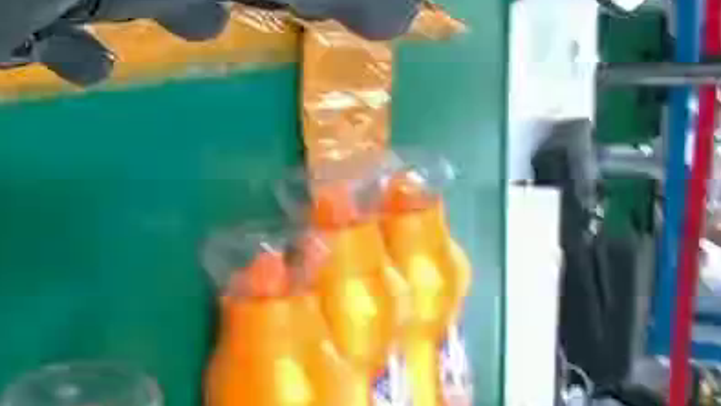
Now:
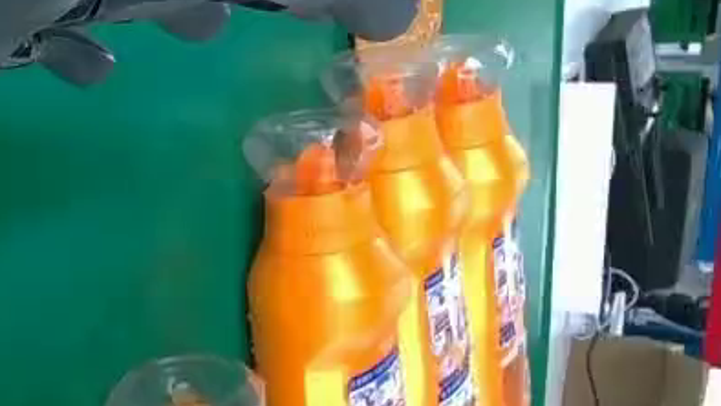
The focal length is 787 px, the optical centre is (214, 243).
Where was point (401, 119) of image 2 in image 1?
[348, 229]
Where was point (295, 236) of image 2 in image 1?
[248, 339]
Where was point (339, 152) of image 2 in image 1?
[290, 260]
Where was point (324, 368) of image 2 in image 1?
out of view
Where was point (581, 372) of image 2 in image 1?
out of view
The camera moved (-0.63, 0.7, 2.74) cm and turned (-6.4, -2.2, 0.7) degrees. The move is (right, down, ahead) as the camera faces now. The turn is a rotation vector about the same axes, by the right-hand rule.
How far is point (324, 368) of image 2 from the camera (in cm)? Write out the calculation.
In image 1: out of view, so can't triangulate
Depth by eye ≈ 37.7 cm
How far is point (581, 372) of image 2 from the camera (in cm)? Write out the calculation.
In image 1: out of view, so can't triangulate
Depth by eye ≈ 105.8 cm
